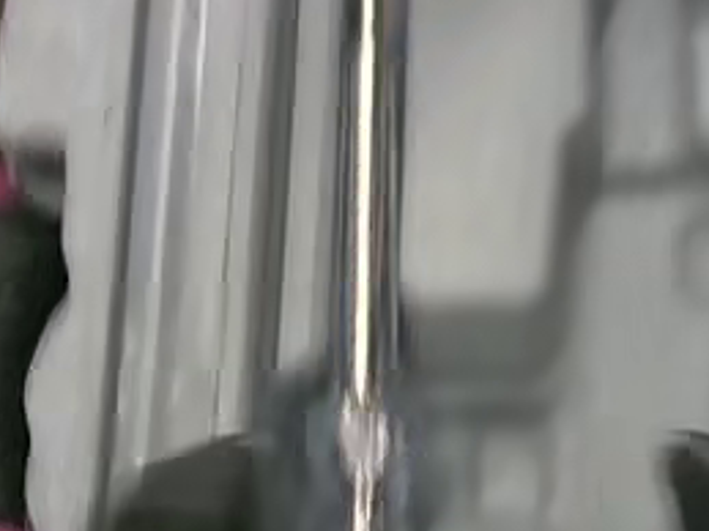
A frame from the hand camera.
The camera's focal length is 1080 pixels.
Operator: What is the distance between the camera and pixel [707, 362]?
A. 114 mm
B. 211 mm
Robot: A
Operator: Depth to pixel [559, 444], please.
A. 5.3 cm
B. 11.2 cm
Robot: B
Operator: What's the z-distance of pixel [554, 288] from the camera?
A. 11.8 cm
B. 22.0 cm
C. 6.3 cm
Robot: A
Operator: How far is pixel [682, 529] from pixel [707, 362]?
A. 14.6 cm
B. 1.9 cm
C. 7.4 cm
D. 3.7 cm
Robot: B
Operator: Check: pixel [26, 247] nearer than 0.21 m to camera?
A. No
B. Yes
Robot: B
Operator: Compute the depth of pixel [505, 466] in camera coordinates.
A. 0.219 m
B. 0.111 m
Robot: B
